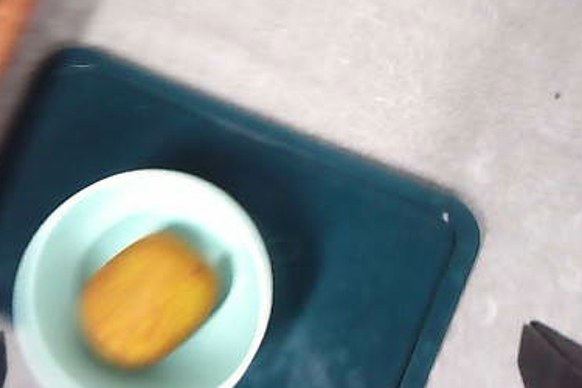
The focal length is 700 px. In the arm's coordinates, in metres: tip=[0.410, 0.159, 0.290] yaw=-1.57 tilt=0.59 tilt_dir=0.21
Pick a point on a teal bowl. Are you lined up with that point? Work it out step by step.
Teal bowl: pixel (50, 291)
Going straight down, the gripper lands at: (324, 330)
Gap right in the image: about -0.134 m
Gap up in the image: about 0.018 m
Image right, in the arm's axes = (cos(yaw), sin(yaw)) = (cos(-1.57), sin(-1.57)) = (0.001, -1.000)
Image up, in the arm's axes = (-sin(yaw), cos(yaw)) = (1.000, 0.001)
Move = gap right * image right + gap up * image up = -0.134 * (0.001, -1.000) + 0.018 * (1.000, 0.001) = (0.018, 0.134) m
Target = tip + move = (0.410, 0.159) + (0.018, 0.134) = (0.428, 0.293) m
Length of the move = sqrt(0.018^2 + 0.134^2) = 0.135 m
Lined up (within 0.02 m)? 0.135 >= 0.02, so no
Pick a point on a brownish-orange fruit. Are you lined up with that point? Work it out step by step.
Brownish-orange fruit: pixel (149, 298)
Going straight down, the gripper lands at: (324, 330)
Gap right in the image: about -0.085 m
Gap up in the image: about 0.015 m
Image right, in the arm's axes = (cos(yaw), sin(yaw)) = (cos(-1.57), sin(-1.57)) = (0.001, -1.000)
Image up, in the arm's axes = (-sin(yaw), cos(yaw)) = (1.000, 0.001)
Move = gap right * image right + gap up * image up = -0.085 * (0.001, -1.000) + 0.015 * (1.000, 0.001) = (0.015, 0.085) m
Target = tip + move = (0.410, 0.159) + (0.015, 0.085) = (0.425, 0.244) m
Length of the move = sqrt(0.015^2 + 0.085^2) = 0.086 m
Lined up (within 0.02 m)? 0.086 >= 0.02, so no
